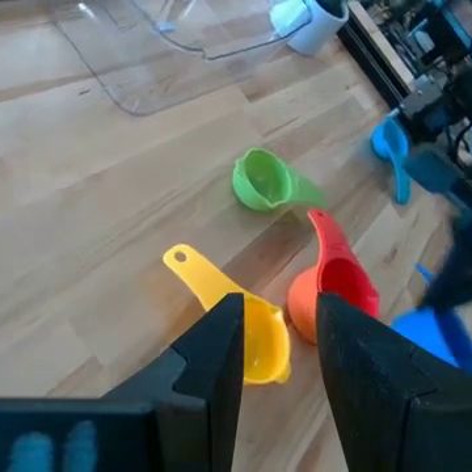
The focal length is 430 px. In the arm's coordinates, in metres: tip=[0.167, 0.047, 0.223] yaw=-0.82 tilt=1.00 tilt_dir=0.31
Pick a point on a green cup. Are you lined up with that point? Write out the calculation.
Green cup: at (268, 185)
Going straight down, the gripper lands at: (65, 416)
Error right in the picture ≈ 0.163 m
Error up in the picture ≈ 0.251 m
Picture right, in the arm's axes = (cos(yaw), sin(yaw)) = (cos(-0.82), sin(-0.82)) = (0.682, -0.731)
Picture up, in the arm's axes = (-sin(yaw), cos(yaw)) = (0.731, 0.682)
Move = error right * picture right + error up * picture up = 0.163 * (0.682, -0.731) + 0.251 * (0.731, 0.682) = (0.295, 0.052) m
Goal = tip + move = (0.167, 0.047) + (0.295, 0.052) = (0.462, 0.099) m
Length of the move = sqrt(0.295^2 + 0.052^2) = 0.300 m
Lined up (within 0.02 m)? 0.300 >= 0.02, so no
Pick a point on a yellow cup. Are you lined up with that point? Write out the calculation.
Yellow cup: at (201, 275)
Going straight down, the gripper lands at: (65, 416)
Error right in the picture ≈ 0.078 m
Error up in the picture ≈ 0.111 m
Picture right, in the arm's axes = (cos(yaw), sin(yaw)) = (cos(-0.82), sin(-0.82)) = (0.682, -0.731)
Picture up, in the arm's axes = (-sin(yaw), cos(yaw)) = (0.731, 0.682)
Move = error right * picture right + error up * picture up = 0.078 * (0.682, -0.731) + 0.111 * (0.731, 0.682) = (0.134, 0.019) m
Goal = tip + move = (0.167, 0.047) + (0.134, 0.019) = (0.301, 0.066) m
Length of the move = sqrt(0.134^2 + 0.019^2) = 0.135 m
Lined up (within 0.02 m)? 0.135 >= 0.02, so no
